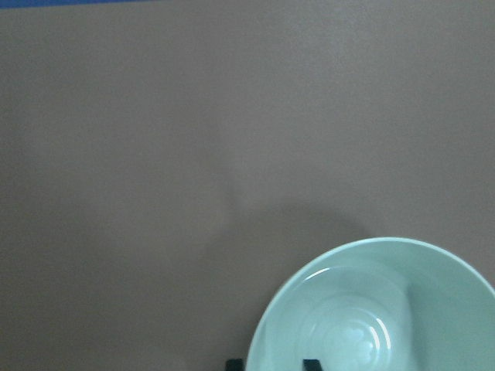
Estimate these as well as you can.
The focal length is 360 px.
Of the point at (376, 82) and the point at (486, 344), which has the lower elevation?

the point at (376, 82)

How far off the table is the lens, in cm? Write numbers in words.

eighteen centimetres

